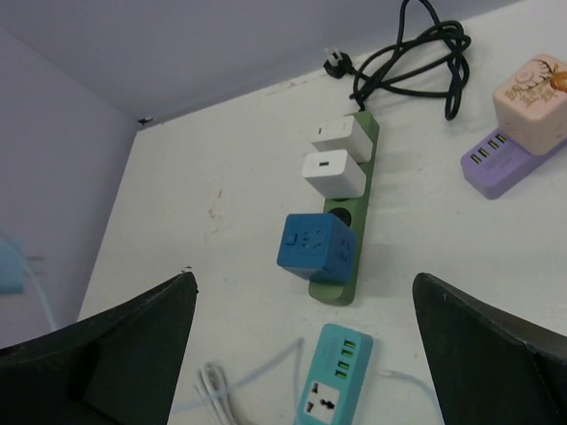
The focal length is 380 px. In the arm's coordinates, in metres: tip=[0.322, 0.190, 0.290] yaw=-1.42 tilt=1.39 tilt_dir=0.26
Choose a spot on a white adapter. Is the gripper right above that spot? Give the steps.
White adapter: pixel (333, 172)
Spot straight below the gripper: (456, 371)
Offset right in the image ≈ -0.073 m
Offset up in the image ≈ 0.195 m
Image right, in the arm's axes = (cos(yaw), sin(yaw)) = (cos(-1.42), sin(-1.42)) = (0.150, -0.989)
Image up, in the arm's axes = (-sin(yaw), cos(yaw)) = (0.989, 0.150)
Move = offset right × image right + offset up × image up = -0.073 × (0.150, -0.989) + 0.195 × (0.989, 0.150) = (0.182, 0.101) m
New position = tip + move = (0.322, 0.190) + (0.182, 0.101) = (0.504, 0.291) m
Length of the move = √(0.182² + 0.101²) = 0.208 m
Lined up (within 0.02 m)? 0.208 ≥ 0.02, so no
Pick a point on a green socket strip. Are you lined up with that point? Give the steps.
Green socket strip: pixel (333, 294)
Spot straight below the gripper: (456, 371)
Offset right in the image ≈ -0.109 m
Offset up in the image ≈ 0.085 m
Image right, in the arm's axes = (cos(yaw), sin(yaw)) = (cos(-1.42), sin(-1.42)) = (0.150, -0.989)
Image up, in the arm's axes = (-sin(yaw), cos(yaw)) = (0.989, 0.150)
Move = offset right × image right + offset up × image up = -0.109 × (0.150, -0.989) + 0.085 × (0.989, 0.150) = (0.068, 0.121) m
New position = tip + move = (0.322, 0.190) + (0.068, 0.121) = (0.390, 0.311) m
Length of the move = √(0.068² + 0.121²) = 0.139 m
Lined up (within 0.02 m)? 0.139 ≥ 0.02, so no
